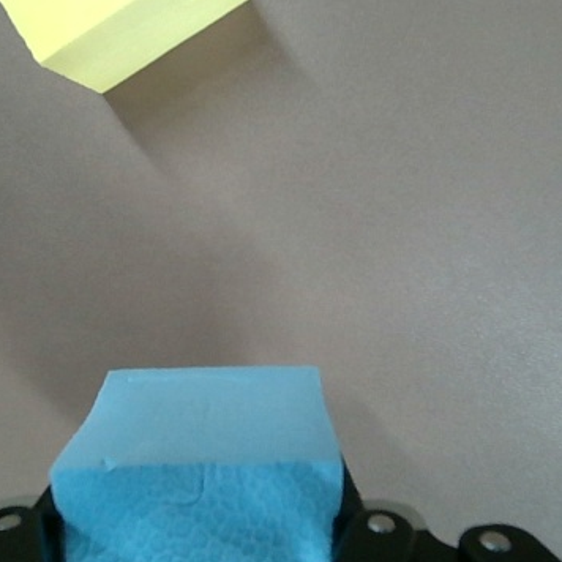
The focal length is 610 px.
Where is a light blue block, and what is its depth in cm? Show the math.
Pixel: (196, 483)
Edges: (54, 498), (340, 498)
Span in the image = 340 - 54 = 286 px
Real span: about 5.6 cm
Distance = focal length * real span / span in the image = 610 * 5.6 / 286 = 11.9 cm
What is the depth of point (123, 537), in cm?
11.9
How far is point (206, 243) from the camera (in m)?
0.223
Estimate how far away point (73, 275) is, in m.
0.228
